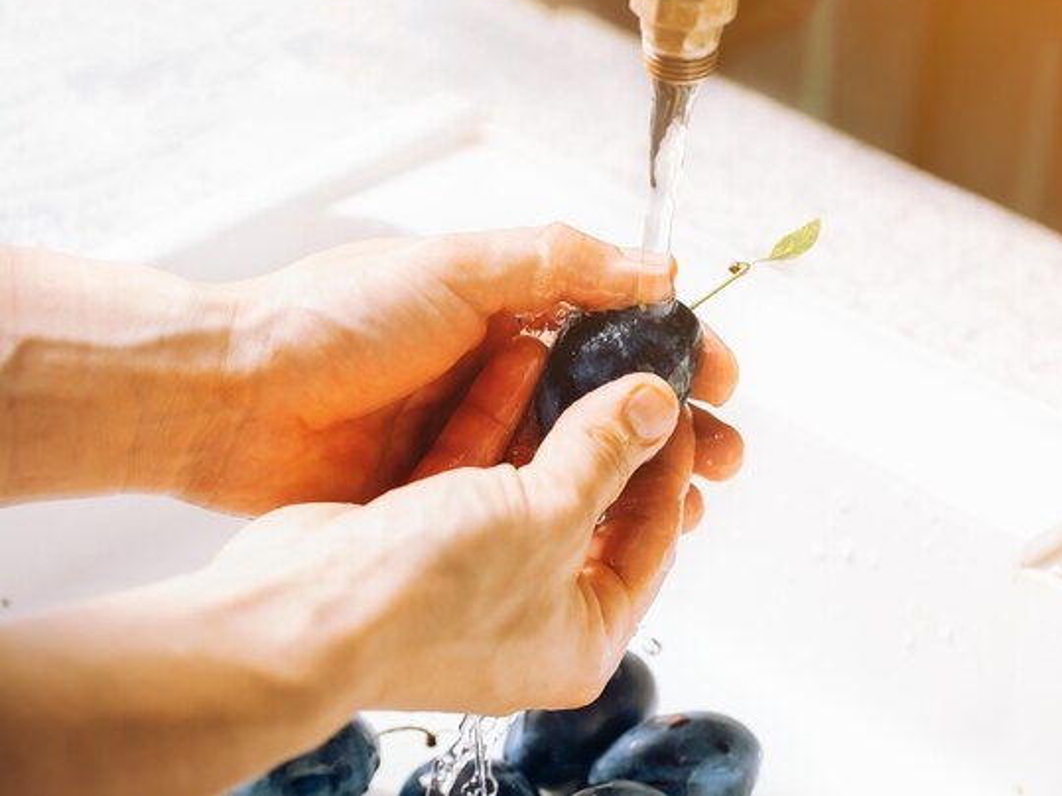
Prompt: Determine the distance from the faucet threaded tip located at column 680, row 66 to point column 923, row 448. Answer in mm.
Response: 267 mm

Prompt: Depth of the faucet threaded tip from the viewer? Answer in mm.
Response: 808 mm

Prompt: What's the distance from my viewpoint to point column 393, row 613? Answer in mm.
Response: 797 mm

Prompt: Kindly provide the distance between point column 418, row 596 and point column 1001, row 505. Answer in mm.
Response: 280 mm

Prompt: Of point column 1001, row 505 and point column 418, row 596, which sits deeper in the scene?
Response: Point column 1001, row 505

Prompt: In this picture, how far from the camera is point column 923, row 448? Answer in mm.
Response: 1027 mm

